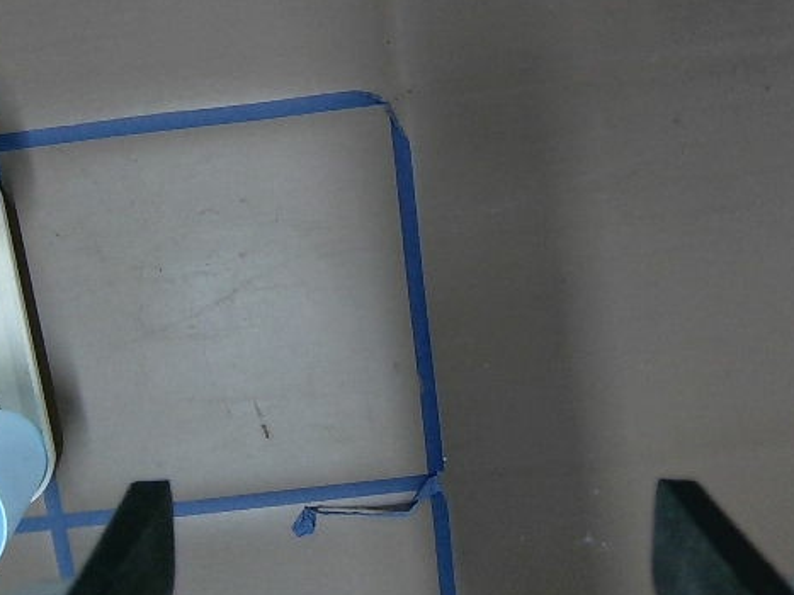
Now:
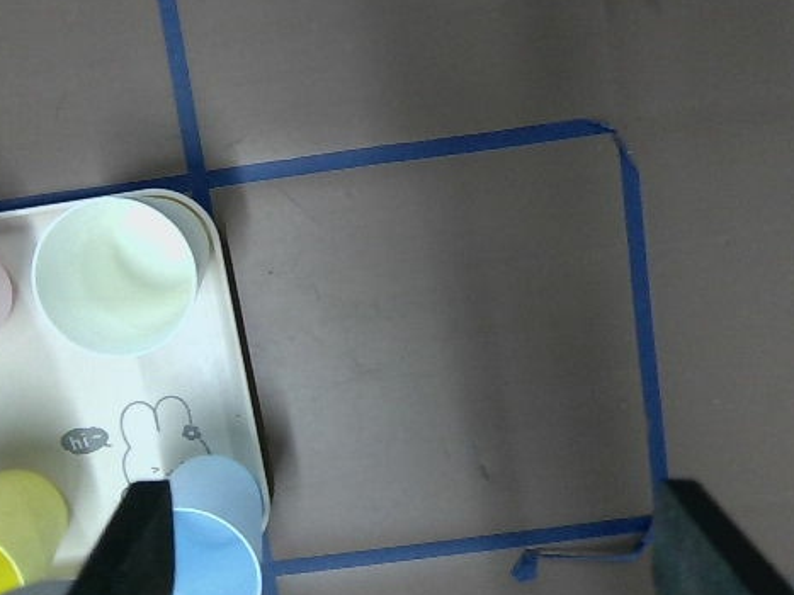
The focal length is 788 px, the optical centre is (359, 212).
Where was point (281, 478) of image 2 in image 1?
[70, 434]
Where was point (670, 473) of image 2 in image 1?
[444, 435]
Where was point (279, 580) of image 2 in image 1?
[70, 532]
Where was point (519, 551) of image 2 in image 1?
[299, 508]
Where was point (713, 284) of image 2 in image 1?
[481, 254]
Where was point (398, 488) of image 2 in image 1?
[184, 446]
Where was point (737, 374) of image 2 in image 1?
[505, 341]
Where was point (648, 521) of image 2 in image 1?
[424, 480]
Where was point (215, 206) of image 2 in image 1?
[1, 169]
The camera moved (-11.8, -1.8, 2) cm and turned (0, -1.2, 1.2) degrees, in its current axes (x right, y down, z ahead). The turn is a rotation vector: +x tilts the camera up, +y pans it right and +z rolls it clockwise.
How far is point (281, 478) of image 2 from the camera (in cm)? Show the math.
Match in image 1: (70, 434)
Lens distortion: small
Without the rotation = (70, 434) rotated by (0, 1.2, -1.2) degrees = (93, 438)
Parallax in x = 93 - 281 = -188 px
Pixels from centre = 93 - 359 = -266 px
Depth = (focal length · move right - pixels from centre · move ahead) / parallax = (788 · (-11.8) - (-266) · 2) / (-188) = (-9298.4 - (-532)) / (-188) = -8766.4 / (-188) = 46.6 cm
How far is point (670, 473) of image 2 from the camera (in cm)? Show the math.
Match in image 1: (444, 435)
Lens distortion: small
Without the rotation = (444, 435) rotated by (0, 1.2, -1.2) degrees = (465, 434)
Parallax in x = 465 - 670 = -205 px
Pixels from centre = 465 - 359 = 106 px
Depth = (focal length · move right - pixels from centre · move ahead) / parallax = (788 · (-11.8) - 106 · 2) / (-205) = (-9298.4 - 212) / (-205) = -9510.4 / (-205) = 46.4 cm
